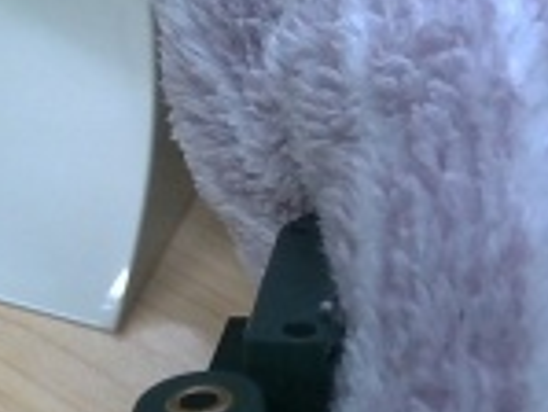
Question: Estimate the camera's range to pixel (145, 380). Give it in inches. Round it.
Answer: 5 inches

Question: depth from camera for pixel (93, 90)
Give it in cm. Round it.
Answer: 18 centimeters

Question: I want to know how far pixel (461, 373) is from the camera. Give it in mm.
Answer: 68 millimeters

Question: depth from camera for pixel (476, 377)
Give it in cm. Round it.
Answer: 7 centimeters

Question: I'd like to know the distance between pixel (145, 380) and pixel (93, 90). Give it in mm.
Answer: 74 millimeters

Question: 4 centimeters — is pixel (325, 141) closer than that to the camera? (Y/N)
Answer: N

